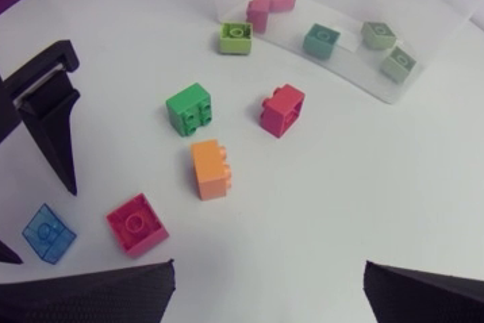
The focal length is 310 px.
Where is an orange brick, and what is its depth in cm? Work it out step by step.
Position in the image: (208, 153)
Edges: (195, 172), (228, 166)
Size in the image = sqrt((228 - 195)**2 + (172 - 166)**2) = 34 px
Physical size ~ 2.3 cm
Depth = focal length * physical size / size in the image = 310 * 2.3 / 34 = 21.0 cm
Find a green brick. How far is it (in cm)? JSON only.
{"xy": [191, 112], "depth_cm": 22.7}
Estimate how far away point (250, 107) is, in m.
0.270
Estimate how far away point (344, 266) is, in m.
0.218
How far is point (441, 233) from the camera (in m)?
0.240
